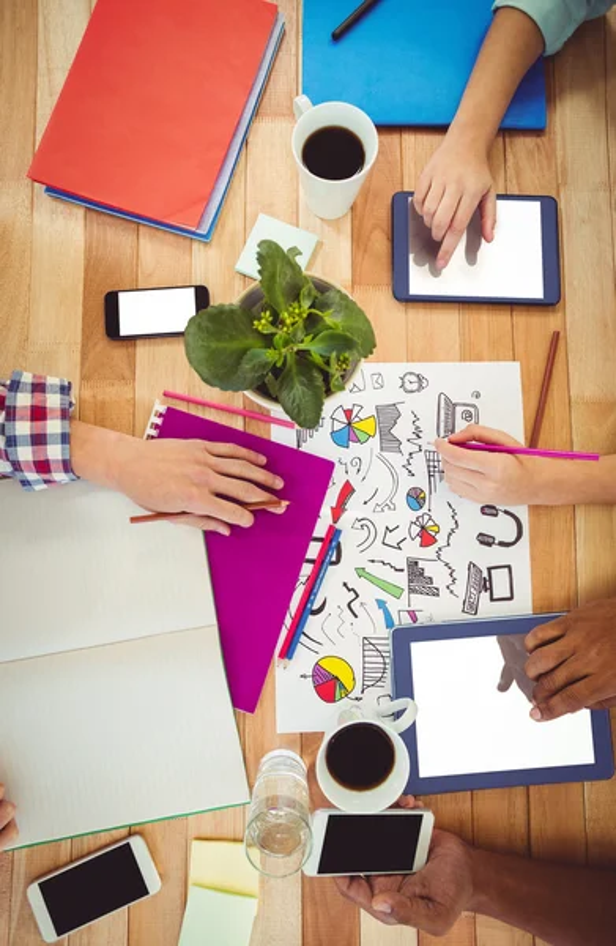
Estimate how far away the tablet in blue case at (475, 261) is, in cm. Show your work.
Opposite edges: (391, 246), (559, 251)
Real size across the line of sight ≈ 21.9 cm
Size in the image = √((559 − 391)² + (251 − 246)²) = 168 px
Focal length ≈ 710 px
Distance = focal length × real size / size in the image = 710 × 21.9 / 168 = 92.6 cm
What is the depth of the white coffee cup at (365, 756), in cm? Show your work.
Opposite edges: (365, 704), (365, 813)
Real size across the line of sight ≈ 12.3 cm
Size in the image = 813 − 704 = 109 px
Distance = focal length × real size / size in the image = 710 × 12.3 / 109 = 80.1 cm
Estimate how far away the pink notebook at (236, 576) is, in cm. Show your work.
Opposite edges: (317, 456), (236, 710)
Real size across the line of sight ≈ 33.5 cm
Size in the image = √((317 − 236)² + (710 − 456)²) = 267 px
Distance = focal length × real size / size in the image = 710 × 33.5 / 267 = 89.1 cm
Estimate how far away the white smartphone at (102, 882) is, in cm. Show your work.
Opposite edges: (34, 917), (152, 859)
Real size across the line of sight ≈ 16.1 cm
Size in the image = √((152 − 34)² + (917 − 859)²) = 131 px
Distance = focal length × real size / size in the image = 710 × 16.1 / 131 = 87.3 cm
